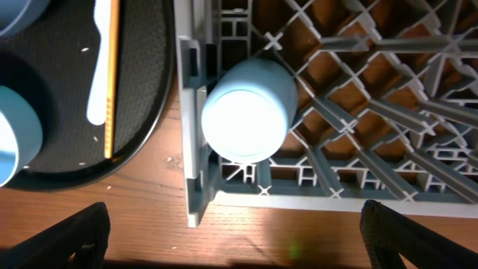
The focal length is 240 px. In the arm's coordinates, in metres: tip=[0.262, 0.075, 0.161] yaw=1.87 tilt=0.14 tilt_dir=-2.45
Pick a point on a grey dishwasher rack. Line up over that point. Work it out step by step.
Grey dishwasher rack: at (337, 186)
Spot straight below the gripper: (242, 156)
Error right in the picture ~ 0.071 m
Error up in the picture ~ -0.029 m
Picture right, in the arm's axes = (cos(yaw), sin(yaw)) = (cos(1.87), sin(1.87)) = (-0.295, 0.956)
Picture up, in the arm's axes = (-sin(yaw), cos(yaw)) = (-0.956, -0.295)
Move = error right * picture right + error up * picture up = 0.071 * (-0.295, 0.956) + (-0.029) * (-0.956, -0.295) = (0.007, 0.076) m
Goal = tip + move = (0.262, 0.075) + (0.007, 0.076) = (0.269, 0.151) m
Length of the move = sqrt(0.007**2 + 0.076**2) = 0.076 m
Already lined up (within 0.02 m)? 0.076 >= 0.02, so no
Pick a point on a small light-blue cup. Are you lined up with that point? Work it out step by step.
Small light-blue cup: at (244, 110)
Spot straight below the gripper: (242, 156)
Error right in the picture ~ 0.001 m
Error up in the picture ~ 0.031 m
Picture right, in the arm's axes = (cos(yaw), sin(yaw)) = (cos(1.87), sin(1.87)) = (-0.295, 0.956)
Picture up, in the arm's axes = (-sin(yaw), cos(yaw)) = (-0.956, -0.295)
Move = error right * picture right + error up * picture up = 0.001 * (-0.295, 0.956) + 0.031 * (-0.956, -0.295) = (-0.030, -0.008) m
Goal = tip + move = (0.262, 0.075) + (-0.030, -0.008) = (0.232, 0.067) m
Length of the move = sqrt((-0.030)**2 + (-0.008)**2) = 0.031 m
Lined up (within 0.02 m)? 0.031 >= 0.02, so no
